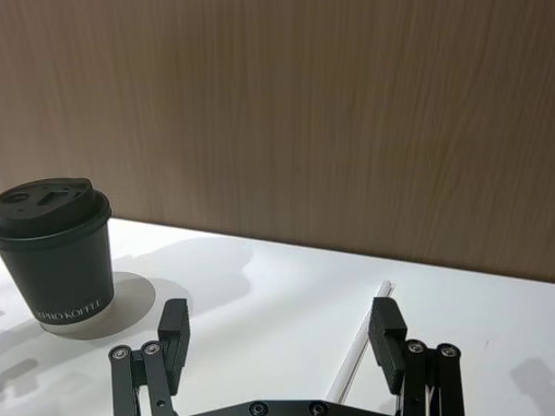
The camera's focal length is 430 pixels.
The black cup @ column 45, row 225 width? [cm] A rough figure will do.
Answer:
About 8 cm
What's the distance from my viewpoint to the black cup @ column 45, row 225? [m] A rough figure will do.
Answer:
About 0.29 m
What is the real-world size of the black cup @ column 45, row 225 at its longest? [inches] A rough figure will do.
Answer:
About 5 in
